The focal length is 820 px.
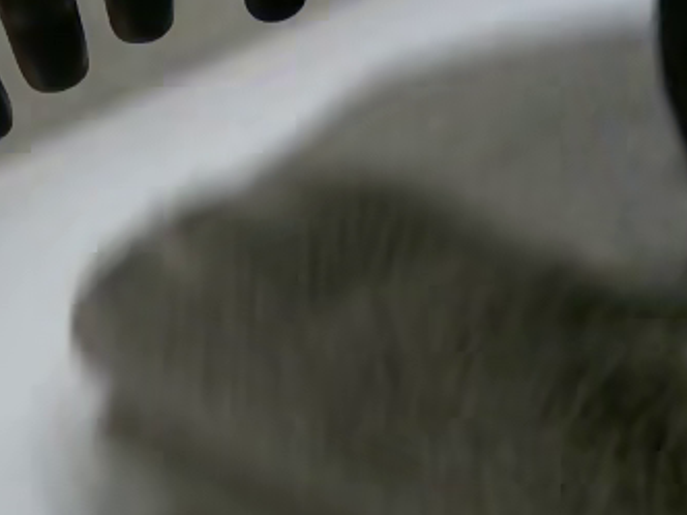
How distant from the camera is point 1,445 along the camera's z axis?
242 millimetres

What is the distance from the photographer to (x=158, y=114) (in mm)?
570

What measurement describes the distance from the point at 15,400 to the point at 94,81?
433mm

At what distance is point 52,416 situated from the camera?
9.75 inches

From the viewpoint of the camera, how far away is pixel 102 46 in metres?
0.641

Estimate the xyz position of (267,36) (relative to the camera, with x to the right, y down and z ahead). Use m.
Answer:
(-0.064, -0.185, 0.698)

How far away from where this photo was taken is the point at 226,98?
1.769 feet

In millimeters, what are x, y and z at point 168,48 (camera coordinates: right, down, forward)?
(-142, -168, 665)

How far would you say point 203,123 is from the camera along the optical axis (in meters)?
0.498

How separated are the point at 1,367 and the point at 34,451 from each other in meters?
0.066

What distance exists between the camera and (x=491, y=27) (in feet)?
1.535

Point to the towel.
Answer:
(503, 445)

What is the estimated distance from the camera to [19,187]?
52.5 cm
